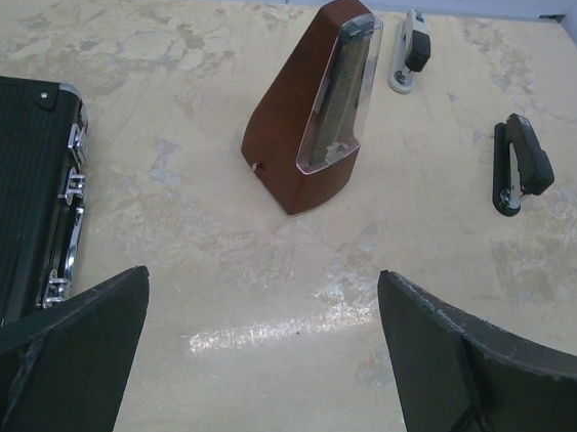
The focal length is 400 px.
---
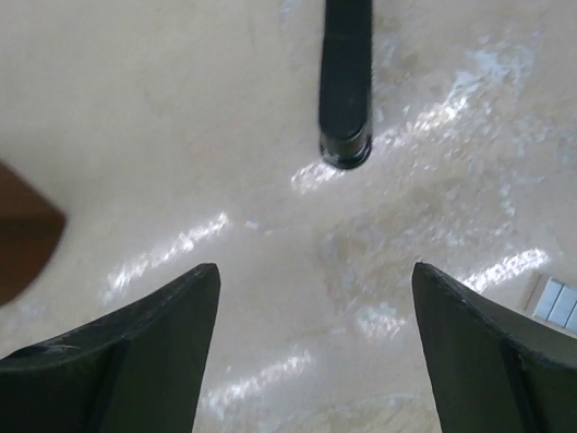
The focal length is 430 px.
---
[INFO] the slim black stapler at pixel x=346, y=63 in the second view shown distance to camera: 9.4 inches.
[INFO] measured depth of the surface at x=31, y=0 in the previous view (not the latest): 18.8 inches.
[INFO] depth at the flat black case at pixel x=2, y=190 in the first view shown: 12.3 inches.
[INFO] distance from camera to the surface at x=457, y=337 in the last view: 4.0 inches.
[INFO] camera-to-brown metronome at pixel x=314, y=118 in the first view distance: 13.5 inches.
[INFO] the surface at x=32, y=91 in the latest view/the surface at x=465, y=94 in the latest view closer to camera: The surface at x=465, y=94 in the latest view.
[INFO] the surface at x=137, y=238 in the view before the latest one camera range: 15.1 inches.
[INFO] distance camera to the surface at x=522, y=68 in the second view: 11.0 inches.
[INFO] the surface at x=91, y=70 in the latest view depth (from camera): 13.1 inches.
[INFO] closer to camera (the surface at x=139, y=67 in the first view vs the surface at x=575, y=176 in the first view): The surface at x=139, y=67 in the first view.
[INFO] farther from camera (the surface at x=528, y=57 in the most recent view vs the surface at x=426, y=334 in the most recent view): The surface at x=528, y=57 in the most recent view.
